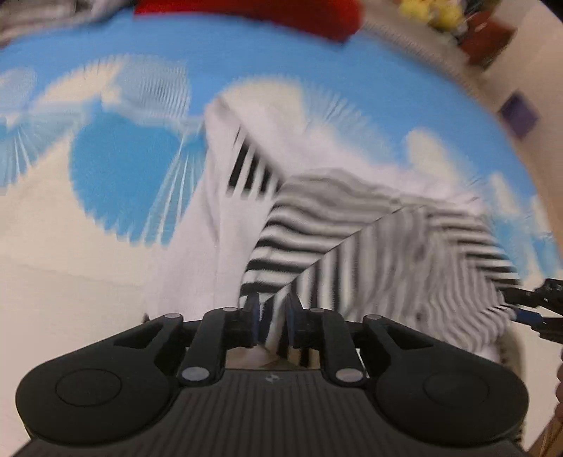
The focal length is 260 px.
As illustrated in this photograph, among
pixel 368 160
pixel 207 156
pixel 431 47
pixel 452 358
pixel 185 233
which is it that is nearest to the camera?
pixel 452 358

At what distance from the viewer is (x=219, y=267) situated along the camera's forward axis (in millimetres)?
190

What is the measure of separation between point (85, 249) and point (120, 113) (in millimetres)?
169

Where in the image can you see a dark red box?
[489, 38]

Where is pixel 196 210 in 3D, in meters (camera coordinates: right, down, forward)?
(-0.065, -0.021, 0.214)

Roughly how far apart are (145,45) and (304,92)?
0.975ft

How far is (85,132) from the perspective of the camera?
0.710 ft

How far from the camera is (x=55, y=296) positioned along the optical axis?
14.8cm

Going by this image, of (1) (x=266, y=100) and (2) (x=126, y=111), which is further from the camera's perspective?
(1) (x=266, y=100)

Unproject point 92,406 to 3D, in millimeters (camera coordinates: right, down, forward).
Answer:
(-41, 39, 39)

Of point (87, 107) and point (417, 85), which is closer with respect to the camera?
point (87, 107)

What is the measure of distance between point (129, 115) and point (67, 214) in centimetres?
13.6

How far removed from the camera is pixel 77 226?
0.177 metres

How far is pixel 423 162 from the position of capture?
351 millimetres

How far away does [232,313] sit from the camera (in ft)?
0.337

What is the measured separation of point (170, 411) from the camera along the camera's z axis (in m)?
0.044

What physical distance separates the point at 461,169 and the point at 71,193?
0.585 meters

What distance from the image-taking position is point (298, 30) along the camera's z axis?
0.499 metres
